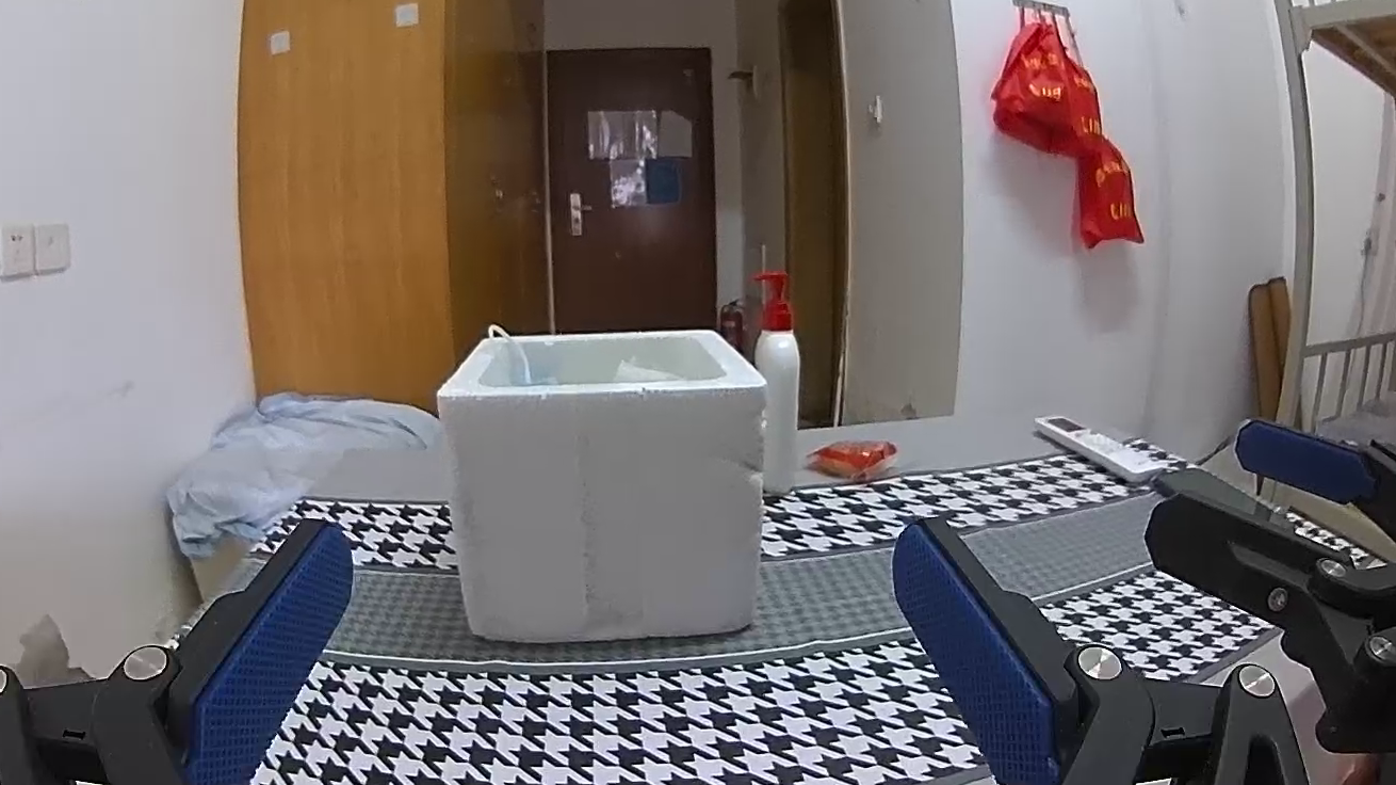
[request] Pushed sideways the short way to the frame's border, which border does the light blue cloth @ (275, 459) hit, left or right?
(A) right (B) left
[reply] B
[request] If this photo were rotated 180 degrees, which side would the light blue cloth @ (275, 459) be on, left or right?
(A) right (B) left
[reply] A
